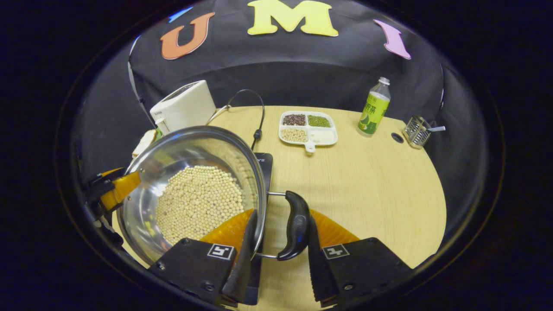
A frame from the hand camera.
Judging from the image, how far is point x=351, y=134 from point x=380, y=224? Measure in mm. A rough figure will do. ~296 millimetres
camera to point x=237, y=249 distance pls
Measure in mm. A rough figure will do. That's 71 millimetres.
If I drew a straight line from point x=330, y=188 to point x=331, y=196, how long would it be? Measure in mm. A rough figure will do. It's about 20 millimetres.
